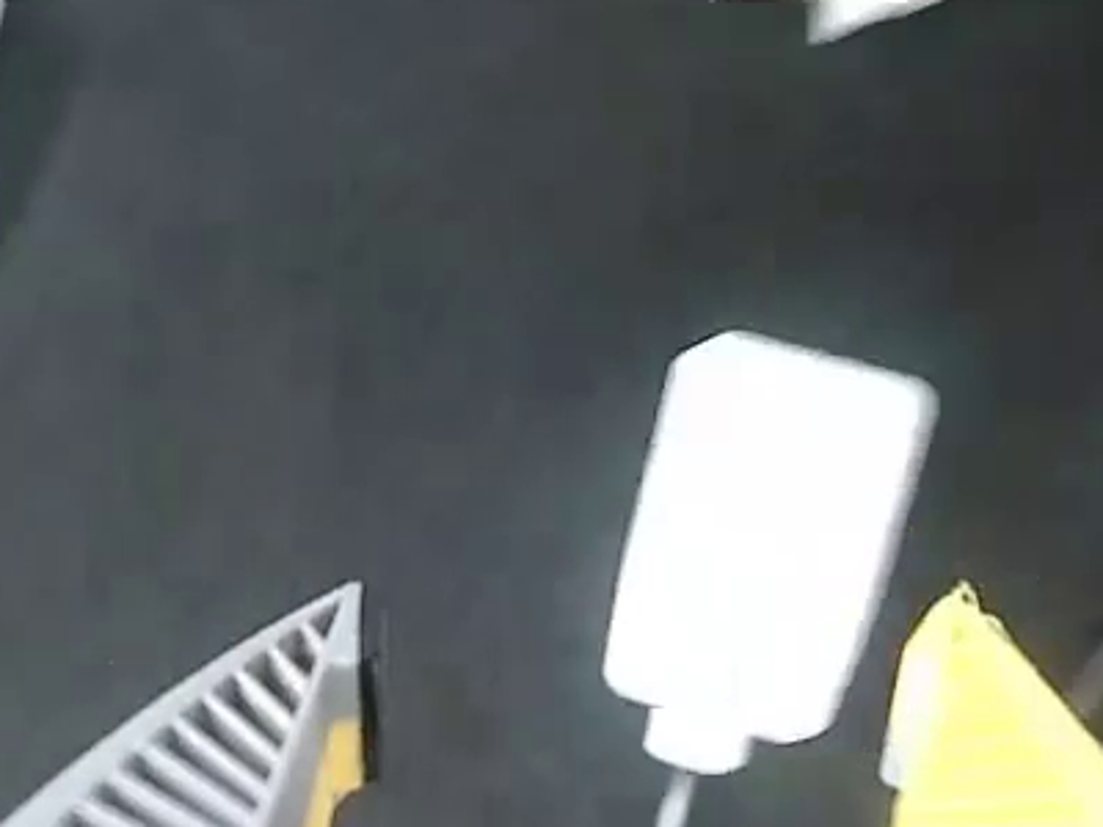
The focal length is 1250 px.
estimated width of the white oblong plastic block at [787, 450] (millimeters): 35
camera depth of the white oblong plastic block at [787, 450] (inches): 6.8
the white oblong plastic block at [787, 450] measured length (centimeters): 6.0
